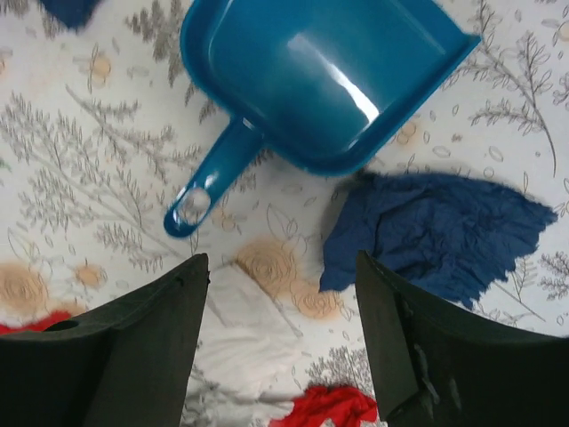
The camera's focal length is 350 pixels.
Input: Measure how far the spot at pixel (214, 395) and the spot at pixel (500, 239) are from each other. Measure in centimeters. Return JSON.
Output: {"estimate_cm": 22}
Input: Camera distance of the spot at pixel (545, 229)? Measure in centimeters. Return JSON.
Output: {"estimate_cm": 21}
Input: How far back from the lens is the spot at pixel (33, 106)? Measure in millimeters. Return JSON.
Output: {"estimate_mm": 203}
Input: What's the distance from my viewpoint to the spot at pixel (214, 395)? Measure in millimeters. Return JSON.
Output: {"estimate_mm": 257}
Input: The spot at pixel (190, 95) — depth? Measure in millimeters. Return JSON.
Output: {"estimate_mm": 198}
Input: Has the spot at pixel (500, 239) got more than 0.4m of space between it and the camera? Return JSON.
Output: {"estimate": false}
